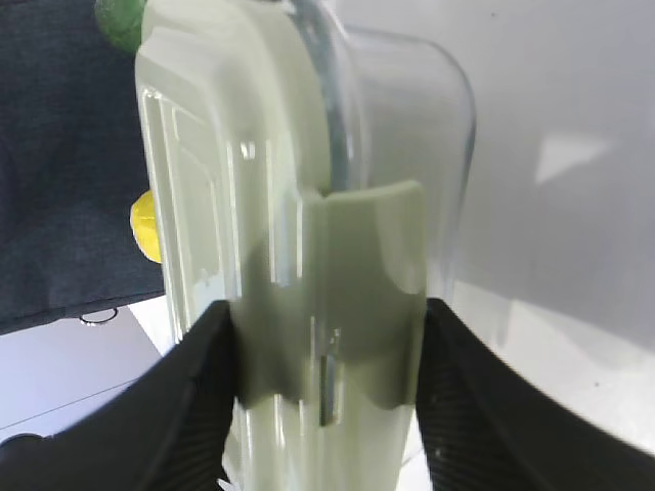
(1) If I'm looking through this camera, how far away is the box at (308, 205)? Tell me briefly.
Solution: About 8.7 centimeters from the camera.
(2) What depth would a depth sensor at the camera report for the bag at (61, 153)? Tell me briefly.
Solution: Somewhere near 34.5 centimeters.
(3) Camera-to-lemon at (144, 226) range? Tell me briefly.
Solution: Close to 29.1 centimeters.
(4) How far back from the lens is the surface at (380, 335)? Tell me briefly.
Solution: That's 10.0 centimeters.
(5) How far is the lemon at (144, 226) away from the bag at (61, 153)? Tell me briefly.
Solution: approx 10.5 centimeters
(6) Is it the surface at (285, 125) or the surface at (23, 143) that's closer to the camera? Tell me briefly.
Solution: Should be the surface at (285, 125).
(7) Can you estimate how far the box at (308, 205) is from the surface at (408, 194)? Tell me briefly.
Solution: It's about 1.9 centimeters.
